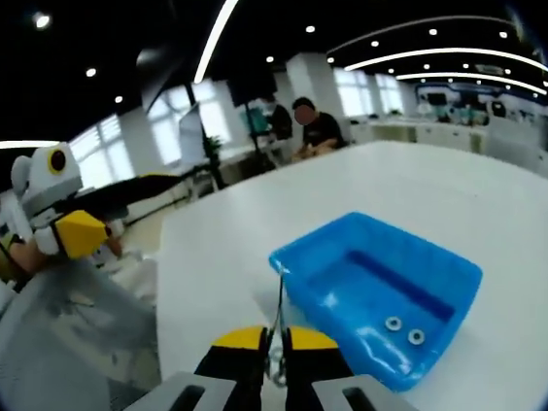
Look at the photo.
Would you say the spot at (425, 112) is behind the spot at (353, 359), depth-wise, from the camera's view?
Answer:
Yes.
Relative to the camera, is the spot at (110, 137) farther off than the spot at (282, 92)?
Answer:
No.
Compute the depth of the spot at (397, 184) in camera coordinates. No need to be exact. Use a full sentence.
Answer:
The distance from the camera to the spot at (397, 184) comes out to 42cm.
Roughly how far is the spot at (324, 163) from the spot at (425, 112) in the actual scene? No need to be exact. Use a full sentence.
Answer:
The Euclidean distance from the spot at (324, 163) to the spot at (425, 112) measures 535cm.
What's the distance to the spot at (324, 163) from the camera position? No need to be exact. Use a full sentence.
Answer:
The photo places the spot at (324, 163) at a depth of 75cm.
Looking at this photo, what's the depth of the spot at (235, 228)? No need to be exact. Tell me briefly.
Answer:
From the lens, the spot at (235, 228) is about 40cm away.
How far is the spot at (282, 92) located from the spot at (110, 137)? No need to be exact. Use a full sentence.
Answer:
Taking depth into account, the spot at (282, 92) and the spot at (110, 137) are 362cm apart.
